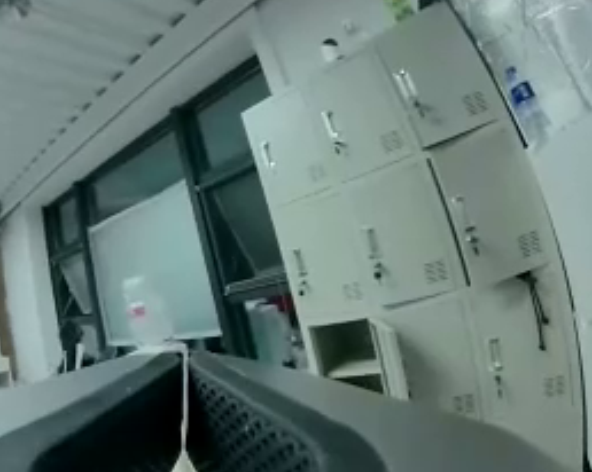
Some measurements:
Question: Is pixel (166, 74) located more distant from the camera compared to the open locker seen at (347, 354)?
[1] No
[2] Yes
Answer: 2

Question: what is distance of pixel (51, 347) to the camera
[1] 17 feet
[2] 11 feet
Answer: 2

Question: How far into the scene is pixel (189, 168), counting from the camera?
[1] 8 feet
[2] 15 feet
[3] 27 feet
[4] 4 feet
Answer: 1

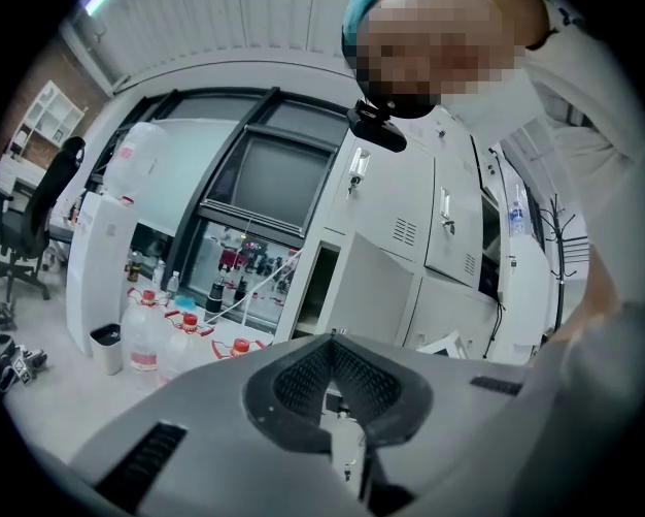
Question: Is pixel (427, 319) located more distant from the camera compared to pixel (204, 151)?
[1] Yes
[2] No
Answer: 2

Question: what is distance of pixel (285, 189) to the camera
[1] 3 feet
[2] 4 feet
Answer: 2

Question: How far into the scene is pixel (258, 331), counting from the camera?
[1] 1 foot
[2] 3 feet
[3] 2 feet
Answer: 2

